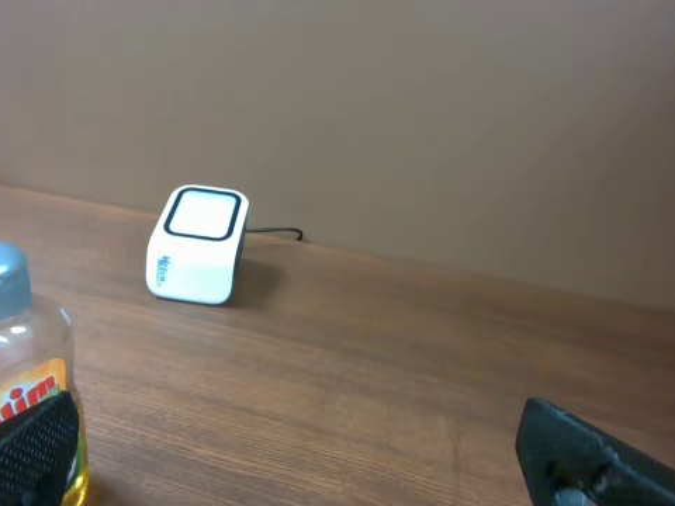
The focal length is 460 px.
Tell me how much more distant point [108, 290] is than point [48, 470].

roughly 14.8 inches

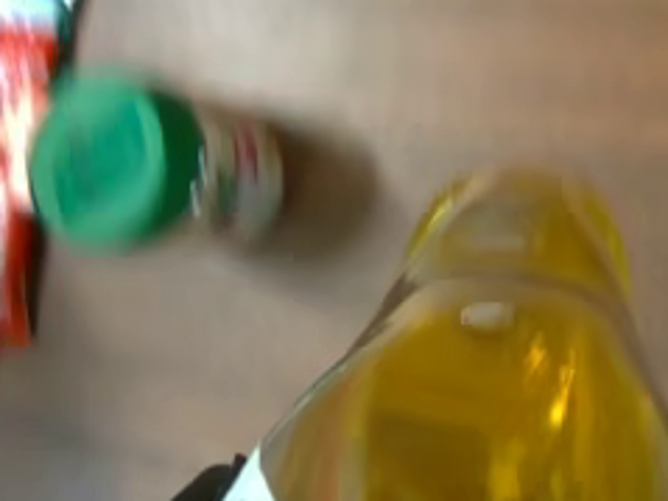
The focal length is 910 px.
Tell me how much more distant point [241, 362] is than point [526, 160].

roughly 2.4 inches

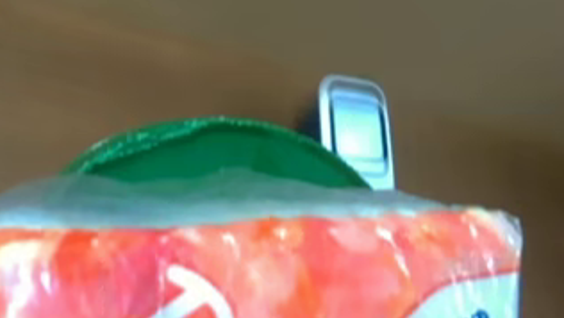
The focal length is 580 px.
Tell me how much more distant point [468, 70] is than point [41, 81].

roughly 8.0 inches

